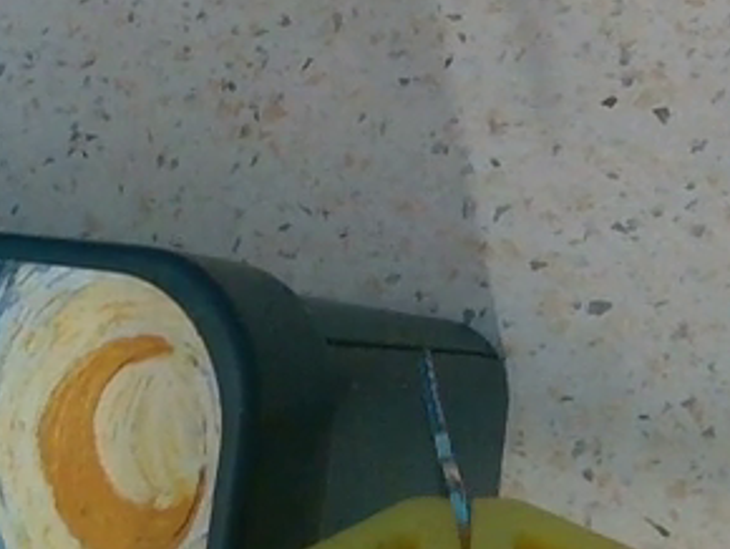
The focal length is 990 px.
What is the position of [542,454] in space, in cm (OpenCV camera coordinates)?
(2.7, 2.7, 15.1)

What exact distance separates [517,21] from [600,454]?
2.78 inches

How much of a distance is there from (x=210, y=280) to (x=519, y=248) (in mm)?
77

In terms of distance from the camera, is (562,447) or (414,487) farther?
(562,447)

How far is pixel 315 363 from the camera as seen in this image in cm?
9.5

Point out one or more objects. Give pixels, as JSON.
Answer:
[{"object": "key", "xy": [444, 457]}]

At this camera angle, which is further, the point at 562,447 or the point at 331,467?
the point at 562,447

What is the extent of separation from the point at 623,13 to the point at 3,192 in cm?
13.0

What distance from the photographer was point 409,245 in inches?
6.49

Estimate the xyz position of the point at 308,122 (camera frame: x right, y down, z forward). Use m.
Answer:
(-0.010, -0.027, 0.176)

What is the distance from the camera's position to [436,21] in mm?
166

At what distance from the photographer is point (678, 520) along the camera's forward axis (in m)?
0.141

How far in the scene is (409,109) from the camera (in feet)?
0.549

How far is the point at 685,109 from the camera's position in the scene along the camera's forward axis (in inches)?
5.73

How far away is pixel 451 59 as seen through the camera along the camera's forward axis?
0.539ft

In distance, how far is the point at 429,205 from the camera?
6.45 inches

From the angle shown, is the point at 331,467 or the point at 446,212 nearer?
the point at 331,467

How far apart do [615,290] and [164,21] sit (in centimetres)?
10.3
